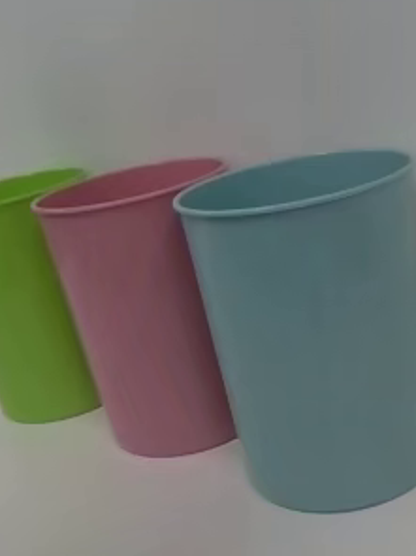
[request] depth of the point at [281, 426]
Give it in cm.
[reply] The camera is 49.2 cm from the point at [281, 426].
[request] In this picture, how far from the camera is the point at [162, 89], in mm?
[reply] The camera is 688 mm from the point at [162, 89].
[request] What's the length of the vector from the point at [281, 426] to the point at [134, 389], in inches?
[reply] Roughly 6.1 in.
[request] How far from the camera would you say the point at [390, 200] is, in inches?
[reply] 17.7 in or so.
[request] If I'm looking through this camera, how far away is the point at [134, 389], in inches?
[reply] Roughly 23.7 in from the viewpoint.
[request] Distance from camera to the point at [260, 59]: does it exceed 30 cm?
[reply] Yes.
